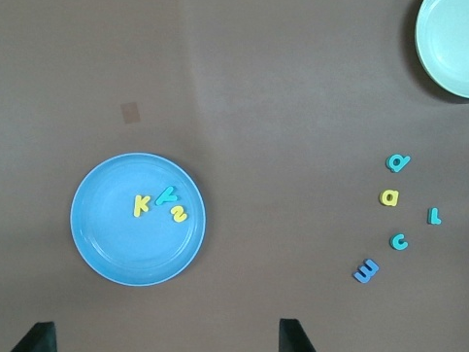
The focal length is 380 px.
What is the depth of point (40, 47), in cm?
55.1
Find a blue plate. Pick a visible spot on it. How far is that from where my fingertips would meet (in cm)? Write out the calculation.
Where the fingertips would meet: at (169, 327), depth ≈ 16.4 cm
Blue plate: at (139, 241), depth ≈ 57.3 cm
Forward = object depth - fingertip depth = 57.3 - 16.4 = 40.9 cm
Right of the fingertips ≈ -7.2 cm
Down from the fingertips ≈ 2.4 cm
Total distance = √(forward² + right² + down²) = √(40.9² + (-7.2)² + 2.4²) = 41.6 cm
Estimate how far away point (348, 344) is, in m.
0.602
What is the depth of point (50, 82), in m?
0.556
